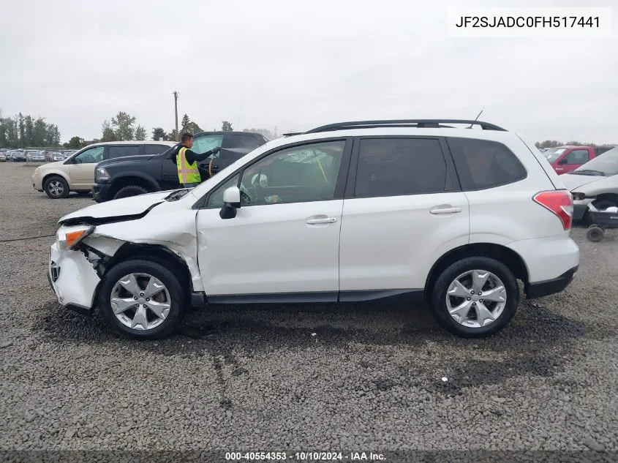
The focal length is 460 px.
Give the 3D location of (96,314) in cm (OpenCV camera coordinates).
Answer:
(-207, 81, 444)

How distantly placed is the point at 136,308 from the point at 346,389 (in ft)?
6.27

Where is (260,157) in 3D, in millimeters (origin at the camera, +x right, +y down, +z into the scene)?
(-410, -628, 3875)

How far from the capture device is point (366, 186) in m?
3.81

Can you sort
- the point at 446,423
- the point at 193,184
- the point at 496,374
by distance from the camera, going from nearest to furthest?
the point at 446,423 → the point at 496,374 → the point at 193,184

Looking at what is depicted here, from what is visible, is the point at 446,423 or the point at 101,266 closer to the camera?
the point at 446,423

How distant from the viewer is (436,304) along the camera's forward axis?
380cm

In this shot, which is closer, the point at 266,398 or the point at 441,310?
the point at 266,398

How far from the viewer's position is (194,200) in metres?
3.85

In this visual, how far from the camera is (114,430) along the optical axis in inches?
107

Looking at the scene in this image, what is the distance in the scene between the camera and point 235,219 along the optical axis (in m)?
3.72

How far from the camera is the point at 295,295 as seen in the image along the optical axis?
3.83m

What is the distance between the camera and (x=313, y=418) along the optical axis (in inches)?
111

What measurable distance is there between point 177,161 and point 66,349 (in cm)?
437

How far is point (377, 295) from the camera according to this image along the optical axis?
3830 millimetres

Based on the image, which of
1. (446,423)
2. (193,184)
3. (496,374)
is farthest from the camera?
(193,184)

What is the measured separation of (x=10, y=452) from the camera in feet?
8.30

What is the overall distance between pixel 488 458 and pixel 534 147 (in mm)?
2667

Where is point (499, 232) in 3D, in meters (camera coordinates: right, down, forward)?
(1.55, 0.01, 3.71)

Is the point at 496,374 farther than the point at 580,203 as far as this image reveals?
No

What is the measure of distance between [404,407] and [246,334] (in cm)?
161

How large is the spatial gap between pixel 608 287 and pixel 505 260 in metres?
2.27

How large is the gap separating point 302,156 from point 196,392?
204cm
